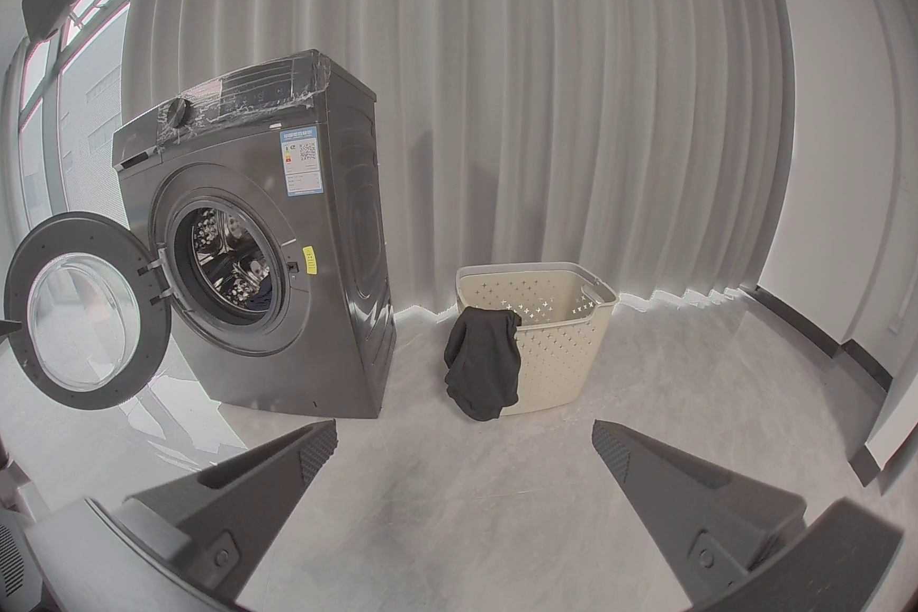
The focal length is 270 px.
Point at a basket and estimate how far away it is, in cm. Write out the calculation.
Location: (564, 307)
Opposite edges: (534, 263), (544, 409)
Size in the image = sqrt((544 - 534)^2 + (409 - 263)^2) = 146 px
Physical size: about 41.9 cm
Distance from the camera = focal length * physical size / size in the image = 270 * 41.9 / 146 = 77.5 cm
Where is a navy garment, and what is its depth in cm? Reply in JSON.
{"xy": [483, 358], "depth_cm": 54.9}
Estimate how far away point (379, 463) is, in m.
0.585
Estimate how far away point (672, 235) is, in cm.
109.7
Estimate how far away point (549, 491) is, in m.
0.516
